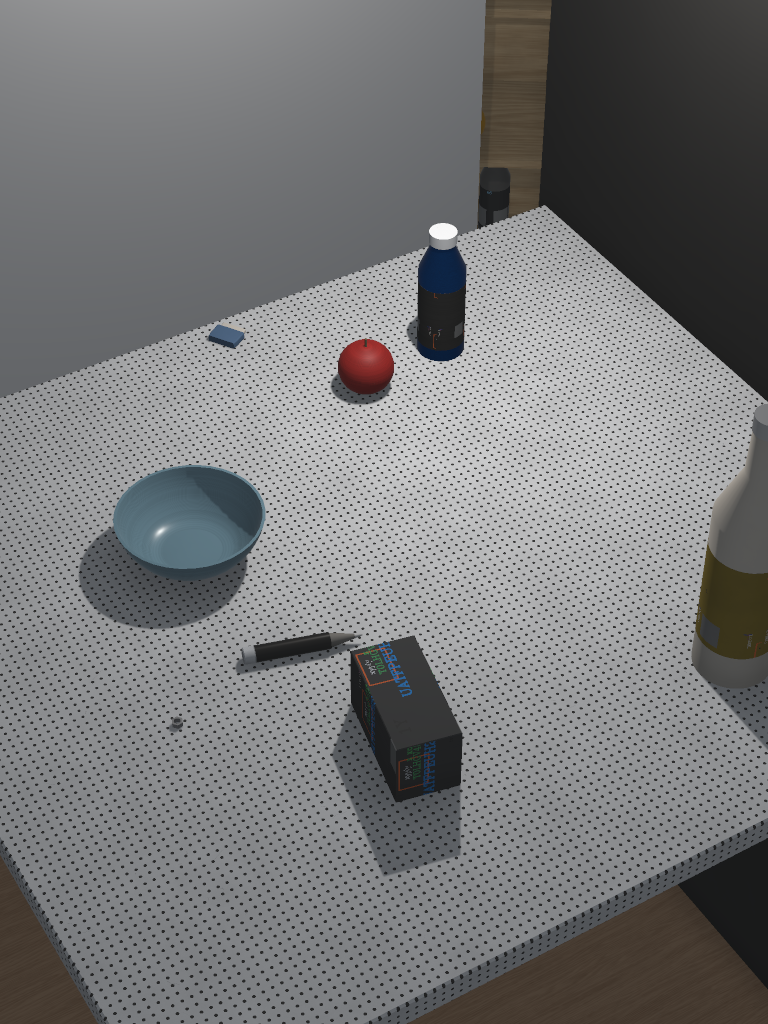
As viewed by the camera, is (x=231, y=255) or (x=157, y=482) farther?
(x=231, y=255)

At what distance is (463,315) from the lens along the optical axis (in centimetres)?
229.6

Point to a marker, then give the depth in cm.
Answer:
[294, 646], 198.6 cm

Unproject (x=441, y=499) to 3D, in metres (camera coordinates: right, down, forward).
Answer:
(0.059, -0.013, 2.157)

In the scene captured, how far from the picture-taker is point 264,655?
6.500 ft

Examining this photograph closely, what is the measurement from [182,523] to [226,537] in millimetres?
49

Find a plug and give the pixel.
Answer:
(227, 335)

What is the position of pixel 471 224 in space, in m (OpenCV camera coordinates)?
(0.113, -0.372, 2.744)

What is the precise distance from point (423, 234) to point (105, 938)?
1.216 meters

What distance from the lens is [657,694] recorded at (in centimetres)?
196.2

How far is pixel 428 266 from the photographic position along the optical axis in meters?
2.247

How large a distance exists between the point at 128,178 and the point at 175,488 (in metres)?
0.463

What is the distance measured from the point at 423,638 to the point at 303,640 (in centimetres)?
11.6

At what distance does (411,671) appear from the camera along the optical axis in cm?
188.7

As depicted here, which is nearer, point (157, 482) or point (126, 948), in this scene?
point (126, 948)

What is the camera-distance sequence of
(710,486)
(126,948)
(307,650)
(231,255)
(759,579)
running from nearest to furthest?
(126,948), (759,579), (307,650), (710,486), (231,255)

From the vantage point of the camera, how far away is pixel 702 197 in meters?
2.241

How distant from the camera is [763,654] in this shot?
6.381ft

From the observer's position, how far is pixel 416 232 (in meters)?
2.700
